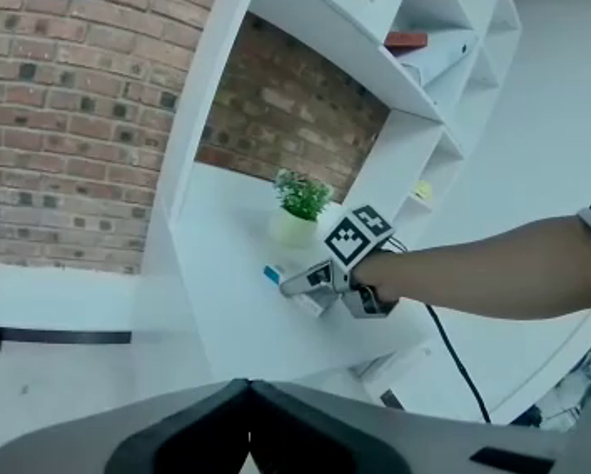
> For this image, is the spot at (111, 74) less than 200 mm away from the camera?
no
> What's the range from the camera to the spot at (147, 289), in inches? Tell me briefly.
From the viewpoint of this photo, the spot at (147, 289) is 24.0 in away.
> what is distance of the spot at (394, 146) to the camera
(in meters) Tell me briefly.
Along the camera's viewing axis, the spot at (394, 146) is 0.903 m out.
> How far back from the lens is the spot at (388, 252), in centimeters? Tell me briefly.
Relative to the camera, the spot at (388, 252) sits at a depth of 36.3 cm.
